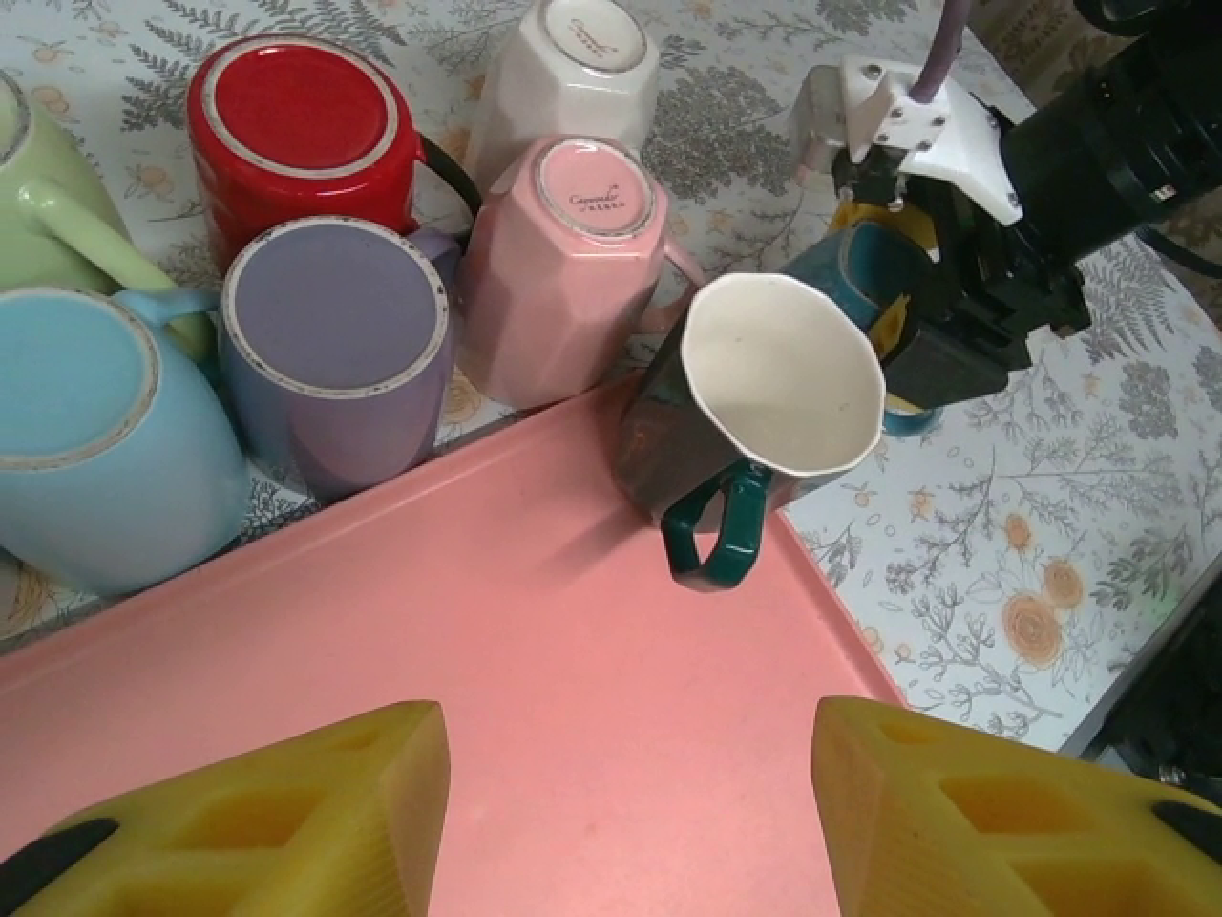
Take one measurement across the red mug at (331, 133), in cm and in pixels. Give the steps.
True size ≈ 8.2 cm
Edge pixels: (195, 162), (411, 116)
Size in pixels = √((411 − 195)² + (162 − 116)²) = 221 px
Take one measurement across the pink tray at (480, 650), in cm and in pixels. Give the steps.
True size ≈ 34.5 cm
Edge pixels: (14, 652), (869, 652)
Size in pixels = 869 − 14 = 855 px
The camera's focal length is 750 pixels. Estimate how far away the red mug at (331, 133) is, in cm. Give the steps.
Distance = focal length × true size ÷ size in pixels = 750 × 8.2 ÷ 221 = 27.8 cm
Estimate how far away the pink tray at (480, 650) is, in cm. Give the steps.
Distance = focal length × true size ÷ size in pixels = 750 × 34.5 ÷ 855 = 30.3 cm
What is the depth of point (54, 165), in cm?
23.3
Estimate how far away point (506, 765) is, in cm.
29.5
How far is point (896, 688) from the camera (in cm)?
35.1
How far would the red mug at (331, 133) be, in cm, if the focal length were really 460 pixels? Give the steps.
Distance = focal length × true size ÷ size in pixels = 460 × 8.2 ÷ 221 = 17.1 cm
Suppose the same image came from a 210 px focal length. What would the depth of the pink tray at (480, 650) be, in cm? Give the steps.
Distance = focal length × true size ÷ size in pixels = 210 × 34.5 ÷ 855 = 8.5 cm
